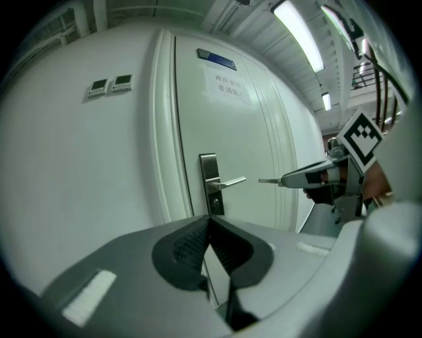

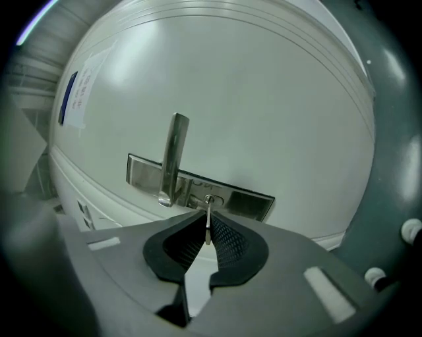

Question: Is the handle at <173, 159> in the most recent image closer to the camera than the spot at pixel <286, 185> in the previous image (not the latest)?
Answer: yep

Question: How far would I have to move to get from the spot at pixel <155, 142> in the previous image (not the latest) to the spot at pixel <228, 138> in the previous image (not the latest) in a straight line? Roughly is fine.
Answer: 30 cm

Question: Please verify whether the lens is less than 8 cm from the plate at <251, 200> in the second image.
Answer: nope

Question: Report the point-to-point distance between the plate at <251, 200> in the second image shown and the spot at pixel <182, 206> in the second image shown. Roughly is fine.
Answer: 14 cm

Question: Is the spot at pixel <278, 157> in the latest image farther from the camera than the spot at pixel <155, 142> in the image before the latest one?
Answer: nope

